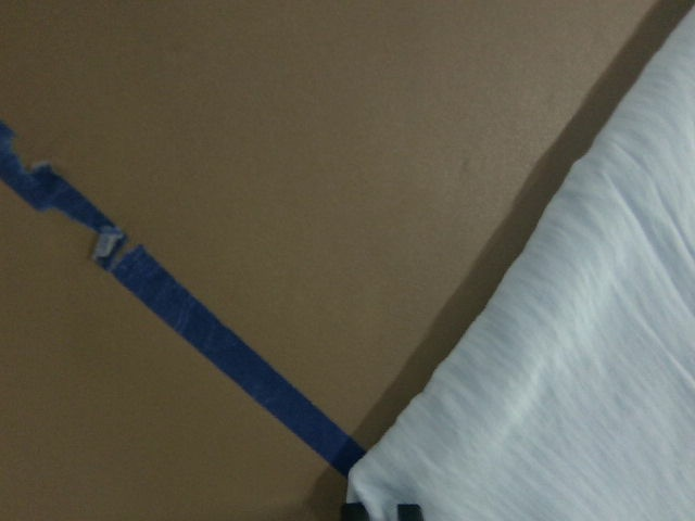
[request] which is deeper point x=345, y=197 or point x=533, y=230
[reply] Point x=533, y=230.
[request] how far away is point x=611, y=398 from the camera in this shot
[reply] 18.3 centimetres.
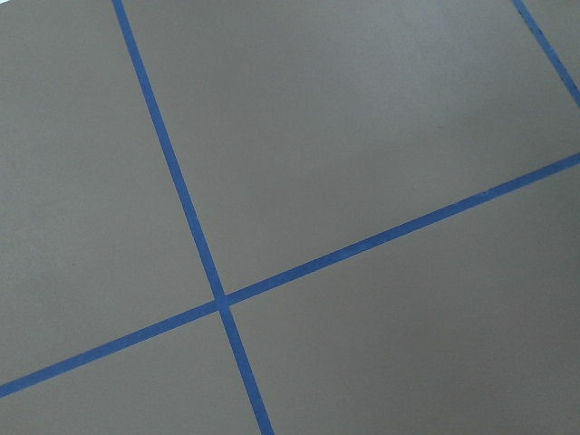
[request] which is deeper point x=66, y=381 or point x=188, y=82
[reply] Point x=188, y=82.
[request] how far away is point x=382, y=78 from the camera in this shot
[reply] 43.2 centimetres.
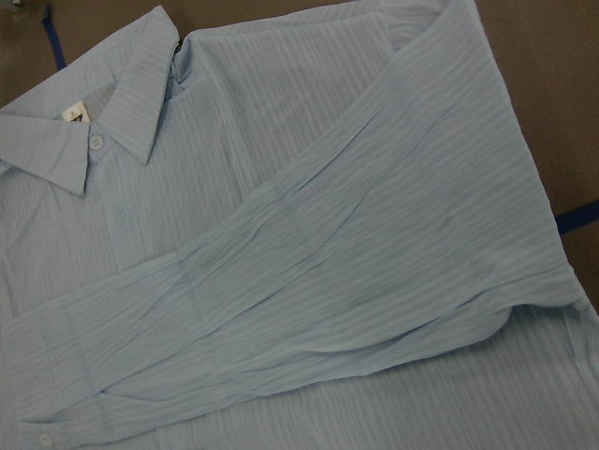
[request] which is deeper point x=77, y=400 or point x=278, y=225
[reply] Point x=77, y=400.
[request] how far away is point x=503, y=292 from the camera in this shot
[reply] 22.5 centimetres.
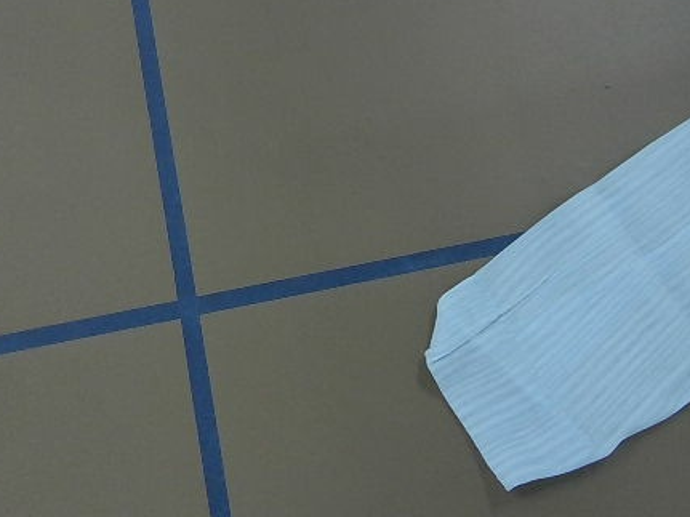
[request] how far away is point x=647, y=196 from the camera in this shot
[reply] 41.4 centimetres.
